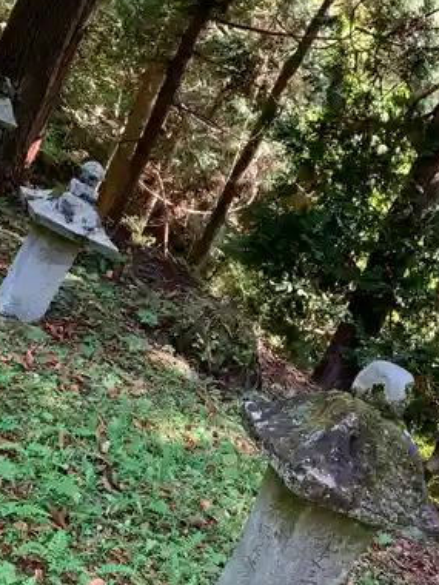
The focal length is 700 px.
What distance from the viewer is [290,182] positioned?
9289 millimetres

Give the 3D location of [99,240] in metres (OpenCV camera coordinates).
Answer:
(-0.98, -0.41, 5.84)

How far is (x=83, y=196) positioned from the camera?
593cm

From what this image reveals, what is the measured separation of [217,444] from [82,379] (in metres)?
1.28

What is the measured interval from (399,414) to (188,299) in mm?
6165

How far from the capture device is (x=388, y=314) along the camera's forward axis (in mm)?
8235

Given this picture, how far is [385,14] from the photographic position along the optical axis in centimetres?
1056

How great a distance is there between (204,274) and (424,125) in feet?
17.7

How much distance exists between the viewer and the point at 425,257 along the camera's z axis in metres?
7.87

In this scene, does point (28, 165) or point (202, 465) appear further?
point (28, 165)

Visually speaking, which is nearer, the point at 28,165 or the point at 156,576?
the point at 156,576

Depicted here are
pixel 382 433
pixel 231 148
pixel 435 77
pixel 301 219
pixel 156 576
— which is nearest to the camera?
pixel 382 433

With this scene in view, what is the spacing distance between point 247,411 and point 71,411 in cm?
229

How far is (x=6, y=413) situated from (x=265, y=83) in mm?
9118

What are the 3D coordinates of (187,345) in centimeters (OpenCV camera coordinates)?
(-35, 59, 765)

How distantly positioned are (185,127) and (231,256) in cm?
656

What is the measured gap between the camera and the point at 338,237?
791 cm

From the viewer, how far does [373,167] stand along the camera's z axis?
26.6 feet

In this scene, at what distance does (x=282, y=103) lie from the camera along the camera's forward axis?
1179 centimetres

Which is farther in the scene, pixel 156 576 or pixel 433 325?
pixel 433 325

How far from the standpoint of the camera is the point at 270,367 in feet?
30.4

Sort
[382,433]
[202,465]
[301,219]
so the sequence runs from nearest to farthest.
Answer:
[382,433]
[202,465]
[301,219]

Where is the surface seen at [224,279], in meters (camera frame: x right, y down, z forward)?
(0.09, -0.22, 12.87)
